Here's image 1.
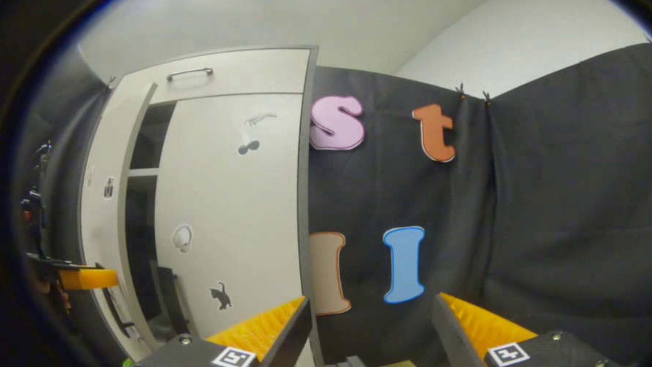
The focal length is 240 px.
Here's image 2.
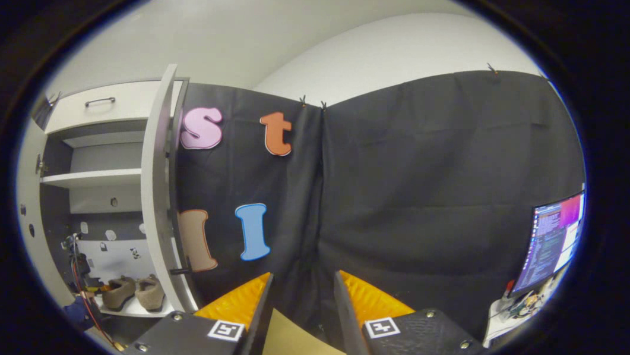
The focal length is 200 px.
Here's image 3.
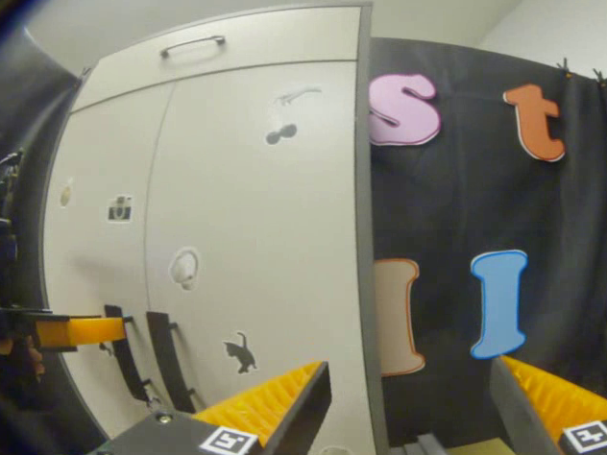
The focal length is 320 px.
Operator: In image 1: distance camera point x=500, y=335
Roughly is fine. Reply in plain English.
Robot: Point x=500, y=335 appears at a camera distance of 6 centimeters.
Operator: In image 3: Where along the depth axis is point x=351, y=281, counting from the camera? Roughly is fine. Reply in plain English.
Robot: Point x=351, y=281 is at a depth of 31 centimeters.
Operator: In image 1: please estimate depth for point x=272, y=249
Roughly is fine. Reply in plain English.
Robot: Point x=272, y=249 has a depth from the camera of 34 centimeters.
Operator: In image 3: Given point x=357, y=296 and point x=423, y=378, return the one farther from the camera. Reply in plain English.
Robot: Of the two, point x=357, y=296 and point x=423, y=378, the farther is point x=423, y=378.
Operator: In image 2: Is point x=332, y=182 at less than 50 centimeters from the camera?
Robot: no
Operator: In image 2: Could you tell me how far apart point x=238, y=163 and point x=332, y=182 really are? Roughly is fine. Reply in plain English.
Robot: Going straight from point x=238, y=163 to point x=332, y=182 covers 49 centimeters.
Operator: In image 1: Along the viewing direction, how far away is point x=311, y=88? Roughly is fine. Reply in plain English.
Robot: The camera sees point x=311, y=88 at a depth of 41 centimeters.
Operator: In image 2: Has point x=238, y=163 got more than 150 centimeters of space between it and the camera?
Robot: no
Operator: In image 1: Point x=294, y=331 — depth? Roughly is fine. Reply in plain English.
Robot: In camera coordinates, point x=294, y=331 has a depth of 11 centimeters.
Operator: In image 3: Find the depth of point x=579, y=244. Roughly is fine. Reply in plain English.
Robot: The image puts point x=579, y=244 at a depth of 52 centimeters.
